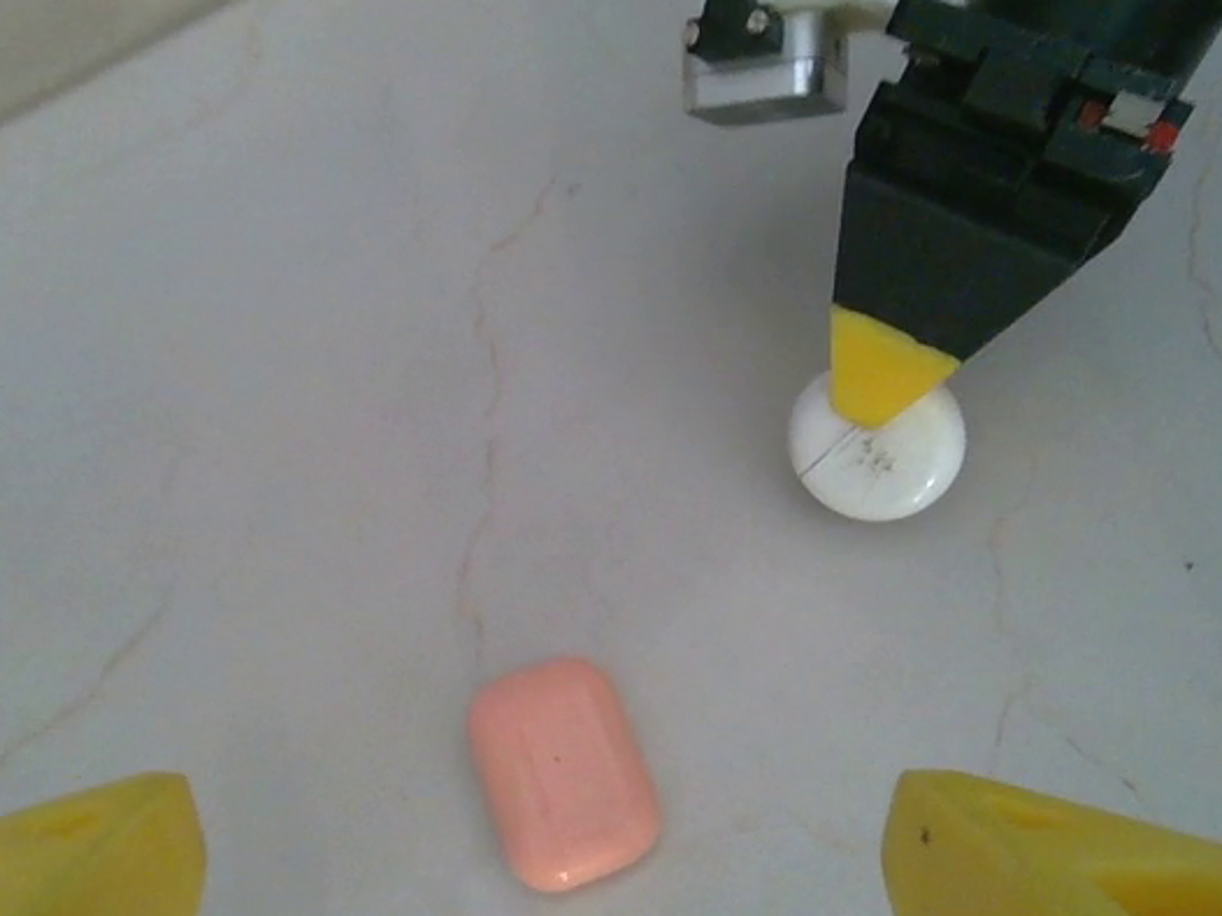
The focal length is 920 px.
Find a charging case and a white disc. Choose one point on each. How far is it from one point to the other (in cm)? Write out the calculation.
Charging case: pixel (563, 770), depth ≈ 24.6 cm
White disc: pixel (877, 454), depth ≈ 26.3 cm
Offset across the image ≈ 12.5 cm
Depth offset = 26.3 - 24.6 = 1.7 cm
Straight-line distance = sqrt(offset across the image^2 + depth offset^2) = sqrt(12.5^2 + 1.7^2) = 12.6 cm
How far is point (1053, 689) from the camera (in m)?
0.264
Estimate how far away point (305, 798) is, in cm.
26.9
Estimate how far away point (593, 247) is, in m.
0.364
